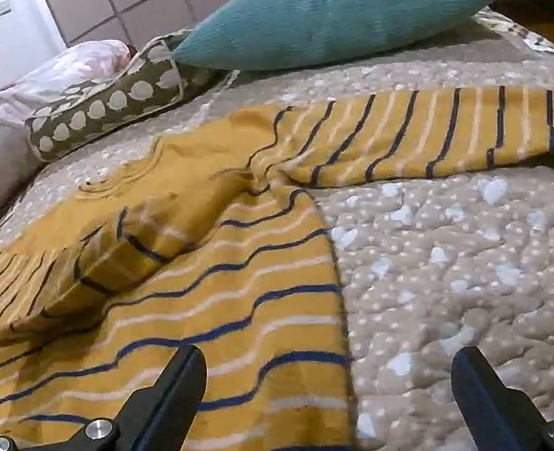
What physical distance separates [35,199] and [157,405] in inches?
25.18

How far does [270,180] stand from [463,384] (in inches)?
8.46

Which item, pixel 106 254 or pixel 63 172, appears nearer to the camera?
pixel 106 254

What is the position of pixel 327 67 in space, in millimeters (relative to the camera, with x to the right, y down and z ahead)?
(62, -212, 487)

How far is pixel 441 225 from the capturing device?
21.4 cm

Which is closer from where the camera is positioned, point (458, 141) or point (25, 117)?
point (458, 141)

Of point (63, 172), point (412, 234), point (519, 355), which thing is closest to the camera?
point (519, 355)

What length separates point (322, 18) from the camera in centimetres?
43.3

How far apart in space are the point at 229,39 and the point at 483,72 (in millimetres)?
317

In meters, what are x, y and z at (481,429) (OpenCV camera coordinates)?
(0.049, 0.051, 0.076)

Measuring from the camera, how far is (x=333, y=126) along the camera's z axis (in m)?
0.34

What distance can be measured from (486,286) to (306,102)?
30.4 cm

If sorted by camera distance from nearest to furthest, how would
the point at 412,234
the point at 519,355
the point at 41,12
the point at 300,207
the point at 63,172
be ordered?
the point at 519,355 < the point at 412,234 < the point at 300,207 < the point at 63,172 < the point at 41,12

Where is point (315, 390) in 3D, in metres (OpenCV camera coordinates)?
(0.015, 0.070, 0.154)

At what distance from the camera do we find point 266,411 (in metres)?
0.15

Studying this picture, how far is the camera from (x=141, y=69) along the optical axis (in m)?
0.55

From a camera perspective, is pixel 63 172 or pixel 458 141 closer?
pixel 458 141

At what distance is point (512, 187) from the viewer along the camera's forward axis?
212mm

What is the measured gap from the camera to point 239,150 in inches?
14.25

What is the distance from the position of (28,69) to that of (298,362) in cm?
236.7

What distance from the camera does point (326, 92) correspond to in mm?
413

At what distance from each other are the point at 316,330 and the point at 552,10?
303.1cm

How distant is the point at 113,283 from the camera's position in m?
0.25
